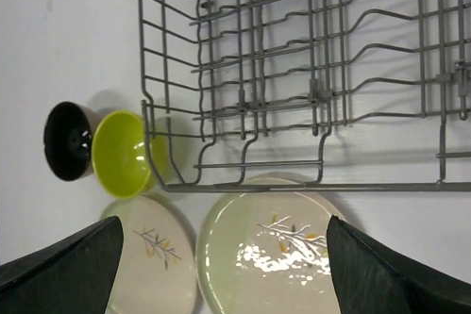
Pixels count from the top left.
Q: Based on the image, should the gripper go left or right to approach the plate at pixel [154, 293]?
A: left
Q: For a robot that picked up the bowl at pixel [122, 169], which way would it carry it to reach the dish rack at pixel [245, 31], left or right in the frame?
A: right
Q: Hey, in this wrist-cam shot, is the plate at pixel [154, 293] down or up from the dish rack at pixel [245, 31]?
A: down
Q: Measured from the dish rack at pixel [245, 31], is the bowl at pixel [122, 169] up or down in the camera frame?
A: down
